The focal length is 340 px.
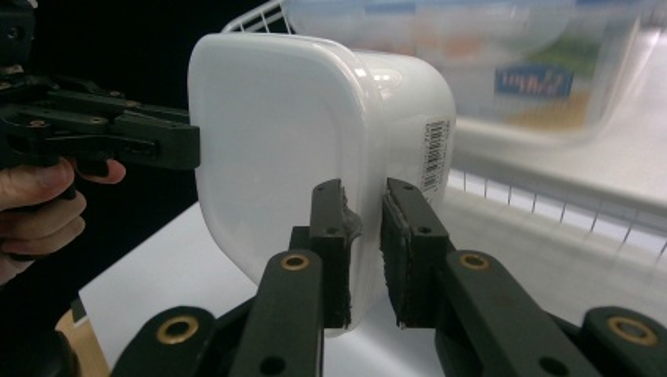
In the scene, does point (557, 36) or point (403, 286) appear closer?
point (403, 286)

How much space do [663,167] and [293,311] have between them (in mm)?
157

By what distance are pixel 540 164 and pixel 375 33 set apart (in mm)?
103

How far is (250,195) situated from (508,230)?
28.0cm

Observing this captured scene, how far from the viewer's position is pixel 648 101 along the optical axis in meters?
0.162

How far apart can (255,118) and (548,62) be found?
12.6 centimetres

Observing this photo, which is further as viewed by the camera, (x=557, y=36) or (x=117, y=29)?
(x=117, y=29)

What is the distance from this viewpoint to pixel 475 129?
17.7cm

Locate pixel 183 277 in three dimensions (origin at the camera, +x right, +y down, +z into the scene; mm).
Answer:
(-194, 116, 443)

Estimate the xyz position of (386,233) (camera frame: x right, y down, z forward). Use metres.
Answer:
(0.014, 0.012, 0.093)

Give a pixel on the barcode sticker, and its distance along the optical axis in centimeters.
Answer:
(434, 154), 13.9 centimeters

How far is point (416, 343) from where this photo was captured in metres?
0.304

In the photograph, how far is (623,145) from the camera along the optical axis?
0.145 metres

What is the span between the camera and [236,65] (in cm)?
15.9

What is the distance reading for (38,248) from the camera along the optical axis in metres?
0.218

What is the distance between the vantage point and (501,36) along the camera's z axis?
0.136 meters

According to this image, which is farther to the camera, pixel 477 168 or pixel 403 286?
pixel 477 168

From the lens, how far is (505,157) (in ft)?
0.520
